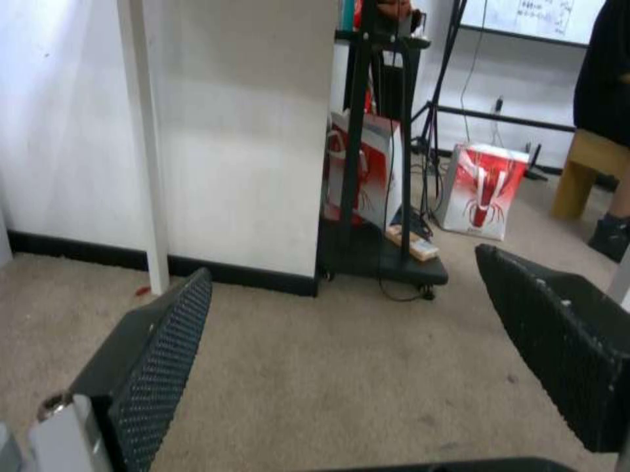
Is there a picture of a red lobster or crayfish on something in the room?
Yes, a white and red package on the floor shows a red crustacean.
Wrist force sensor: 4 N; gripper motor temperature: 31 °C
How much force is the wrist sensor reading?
The wrist force sensor is reading 4 N.
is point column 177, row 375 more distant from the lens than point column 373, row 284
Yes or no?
no
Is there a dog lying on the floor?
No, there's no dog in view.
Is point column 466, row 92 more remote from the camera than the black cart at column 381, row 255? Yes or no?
yes
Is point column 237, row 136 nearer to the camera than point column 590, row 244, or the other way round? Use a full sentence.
Of point column 590, row 244 and point column 237, row 136, the lower depth value goes to point column 237, row 136.
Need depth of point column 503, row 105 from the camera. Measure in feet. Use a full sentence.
The camera is separated from point column 503, row 105 by 9.0ft.
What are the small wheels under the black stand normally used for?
They let the stand be rolled around easily from place to place.
